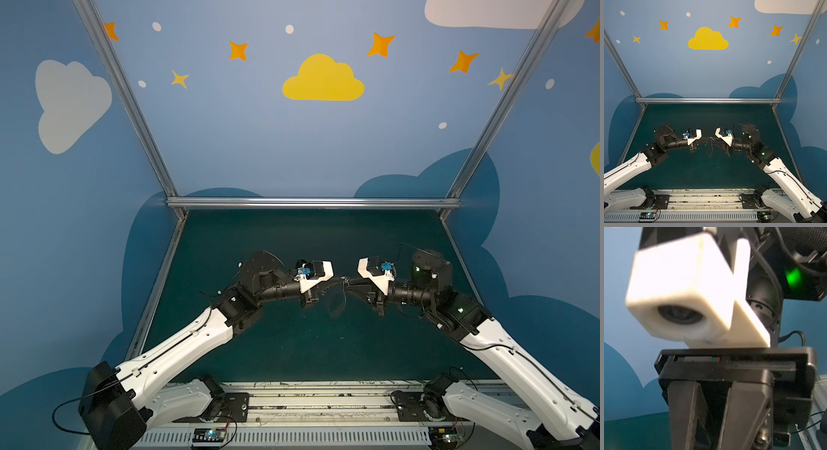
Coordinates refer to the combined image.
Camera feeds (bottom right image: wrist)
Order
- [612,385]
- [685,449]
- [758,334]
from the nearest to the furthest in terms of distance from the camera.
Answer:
[685,449], [758,334], [612,385]

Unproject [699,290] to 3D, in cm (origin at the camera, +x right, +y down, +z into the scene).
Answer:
(-0.5, -1.3, 7.1)

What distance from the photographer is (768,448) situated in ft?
0.411

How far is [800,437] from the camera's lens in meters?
0.511

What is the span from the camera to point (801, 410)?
131 millimetres

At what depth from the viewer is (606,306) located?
0.605 meters

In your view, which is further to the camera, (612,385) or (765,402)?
(612,385)

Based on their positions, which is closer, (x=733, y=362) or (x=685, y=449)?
(x=685, y=449)

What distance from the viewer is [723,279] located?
8.2cm

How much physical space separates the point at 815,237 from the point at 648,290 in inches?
7.11

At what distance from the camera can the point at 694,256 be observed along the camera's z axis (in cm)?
6.8

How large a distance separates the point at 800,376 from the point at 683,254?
0.094 metres

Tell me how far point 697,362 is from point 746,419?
1.86 inches

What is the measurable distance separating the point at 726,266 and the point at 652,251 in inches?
1.02

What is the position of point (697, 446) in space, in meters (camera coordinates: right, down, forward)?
(-0.010, 0.061, 0.125)

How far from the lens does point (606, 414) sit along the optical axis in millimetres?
713

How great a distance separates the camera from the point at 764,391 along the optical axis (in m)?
0.120

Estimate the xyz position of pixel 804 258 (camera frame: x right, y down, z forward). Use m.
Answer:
(0.071, -0.059, 0.218)

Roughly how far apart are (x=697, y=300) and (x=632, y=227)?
1.886ft

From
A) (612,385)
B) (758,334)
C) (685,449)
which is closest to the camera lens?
(685,449)

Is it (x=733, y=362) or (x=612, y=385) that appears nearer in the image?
(x=733, y=362)

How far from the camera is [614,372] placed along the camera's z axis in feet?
2.182

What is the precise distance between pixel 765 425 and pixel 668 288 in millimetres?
87
